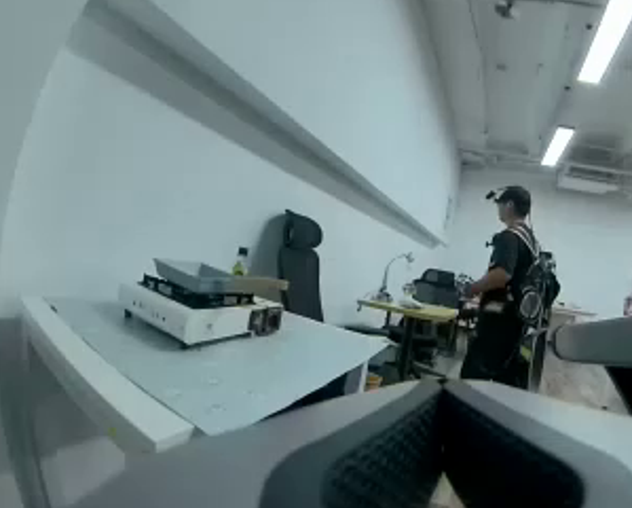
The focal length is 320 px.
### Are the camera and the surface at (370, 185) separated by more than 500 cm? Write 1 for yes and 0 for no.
0

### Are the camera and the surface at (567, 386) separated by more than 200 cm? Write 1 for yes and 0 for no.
1

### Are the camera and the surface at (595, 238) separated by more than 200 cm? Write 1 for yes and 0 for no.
1

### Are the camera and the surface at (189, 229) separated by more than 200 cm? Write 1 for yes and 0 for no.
0

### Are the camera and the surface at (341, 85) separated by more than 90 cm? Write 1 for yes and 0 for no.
1

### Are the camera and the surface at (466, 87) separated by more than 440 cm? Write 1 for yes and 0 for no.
0

